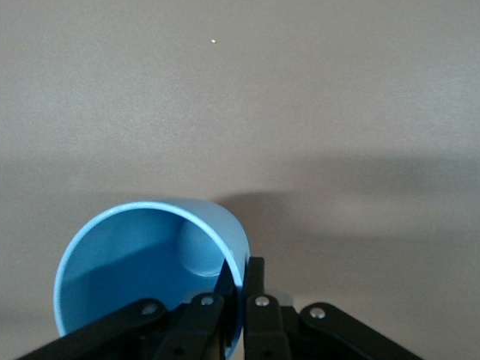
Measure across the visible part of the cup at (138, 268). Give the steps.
True size ≈ 7.1 cm
Edges: (62, 258), (242, 282)
Size in the image = √((242 − 62)² + (282 − 258)²) = 182 px
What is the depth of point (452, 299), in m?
0.25
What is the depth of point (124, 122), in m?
0.25
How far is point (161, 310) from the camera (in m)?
0.11
